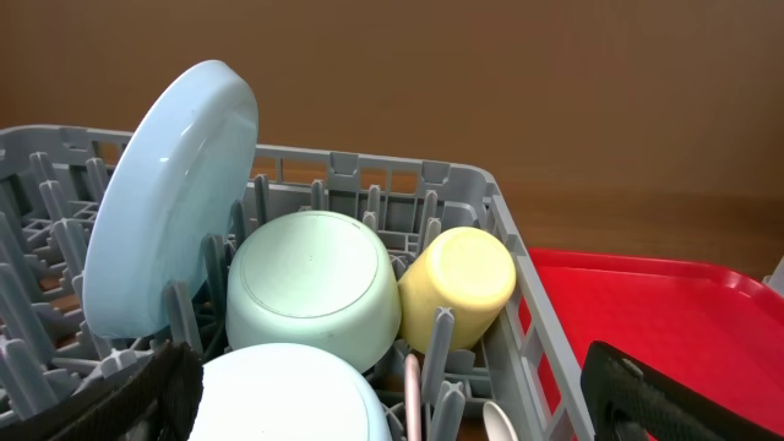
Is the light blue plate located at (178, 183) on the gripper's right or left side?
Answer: left
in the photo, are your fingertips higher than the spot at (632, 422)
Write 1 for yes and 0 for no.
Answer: 1
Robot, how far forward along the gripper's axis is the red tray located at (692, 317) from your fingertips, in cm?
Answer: 22.7
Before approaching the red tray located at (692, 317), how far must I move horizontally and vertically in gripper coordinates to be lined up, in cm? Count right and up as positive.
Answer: [+28.6, -17.5]
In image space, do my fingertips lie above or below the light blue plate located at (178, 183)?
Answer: below
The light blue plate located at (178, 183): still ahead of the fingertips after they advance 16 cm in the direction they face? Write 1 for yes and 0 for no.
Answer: 0
